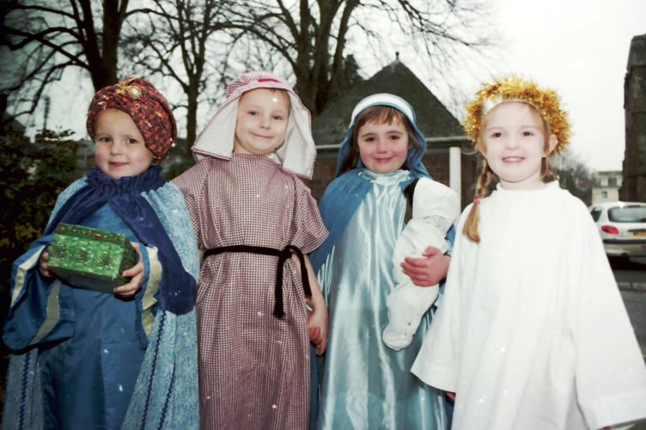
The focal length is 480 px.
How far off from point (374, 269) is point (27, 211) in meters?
3.32

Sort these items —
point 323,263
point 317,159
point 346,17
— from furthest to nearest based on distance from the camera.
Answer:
1. point 346,17
2. point 317,159
3. point 323,263

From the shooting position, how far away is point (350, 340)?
8.05ft

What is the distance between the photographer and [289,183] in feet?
8.32

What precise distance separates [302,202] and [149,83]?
0.93m

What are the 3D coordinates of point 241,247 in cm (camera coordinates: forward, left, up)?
(226, 38, -15)

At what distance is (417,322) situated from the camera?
2283 millimetres

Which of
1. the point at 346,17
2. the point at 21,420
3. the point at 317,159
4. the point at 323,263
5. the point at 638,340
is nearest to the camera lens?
the point at 21,420

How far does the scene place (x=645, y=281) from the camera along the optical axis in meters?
10.4

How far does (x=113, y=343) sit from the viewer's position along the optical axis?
1.99 meters

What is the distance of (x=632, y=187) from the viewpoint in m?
24.2

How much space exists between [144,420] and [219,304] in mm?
560

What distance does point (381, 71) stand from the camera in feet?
47.0

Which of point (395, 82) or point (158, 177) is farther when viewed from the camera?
point (395, 82)

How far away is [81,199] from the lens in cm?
213

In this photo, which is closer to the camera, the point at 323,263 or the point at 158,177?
the point at 158,177

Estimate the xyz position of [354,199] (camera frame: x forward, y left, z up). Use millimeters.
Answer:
(2613, -170, 81)

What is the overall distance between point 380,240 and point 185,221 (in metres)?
0.99

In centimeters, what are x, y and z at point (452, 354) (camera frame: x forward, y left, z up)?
(211, -56, -61)

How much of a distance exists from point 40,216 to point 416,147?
3.34 metres

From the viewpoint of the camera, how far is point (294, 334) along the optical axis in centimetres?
230

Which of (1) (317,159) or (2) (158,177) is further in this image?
(1) (317,159)

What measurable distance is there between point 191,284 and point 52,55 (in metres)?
12.6
